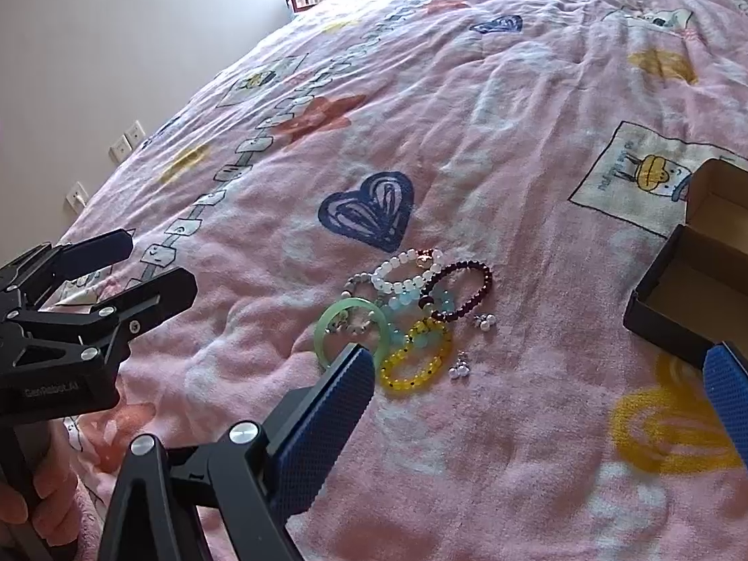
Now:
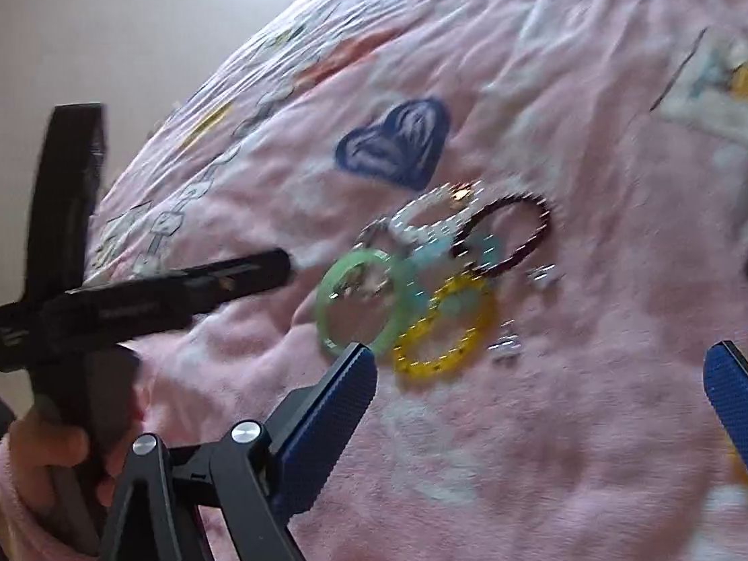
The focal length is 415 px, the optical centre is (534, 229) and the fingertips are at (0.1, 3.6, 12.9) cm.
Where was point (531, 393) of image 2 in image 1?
[479, 400]
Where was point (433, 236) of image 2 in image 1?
[405, 289]
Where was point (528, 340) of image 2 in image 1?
[475, 365]
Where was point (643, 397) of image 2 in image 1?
[553, 403]
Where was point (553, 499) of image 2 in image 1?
[496, 469]
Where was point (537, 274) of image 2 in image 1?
[481, 320]
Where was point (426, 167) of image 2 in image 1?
[396, 233]
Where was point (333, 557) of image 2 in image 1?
[342, 521]
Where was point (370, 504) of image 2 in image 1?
[370, 478]
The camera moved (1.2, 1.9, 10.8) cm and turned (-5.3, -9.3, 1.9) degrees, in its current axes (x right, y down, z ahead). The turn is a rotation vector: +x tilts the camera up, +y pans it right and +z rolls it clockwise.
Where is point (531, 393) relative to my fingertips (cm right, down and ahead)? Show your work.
Same point in image 1: (479, 400)
Lens distortion: too large to triangulate
Depth by eye ≈ 20.0 cm
Right of the camera ≈ -0.1 cm
Down from the camera ≈ 8.4 cm
From the fingertips = (right, down, depth) - fingertips = (-0.1, 8.4, 20.0) - (0.1, 3.6, 12.9) = (-0.2, 4.8, 7.1) cm
Would closing now pinch that exact spot? no
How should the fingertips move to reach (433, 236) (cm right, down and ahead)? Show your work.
Same point in image 1: (405, 289)
Lens distortion: too large to triangulate
Depth by eye ≈ 28.2 cm
Right of the camera = (x - centre x) * depth / focal length = (433 - 534) * 28.2 / 415 = -6.9 cm
Down from the camera = (y - centre y) * depth / focal length = (236 - 229) * 28.2 / 415 = 0.5 cm
From the fingertips = (right, down, depth) - fingertips = (-6.9, 0.5, 28.2) - (0.1, 3.6, 12.9) = (-7.0, -3.1, 15.3) cm
Would closing now pinch that exact spot? no
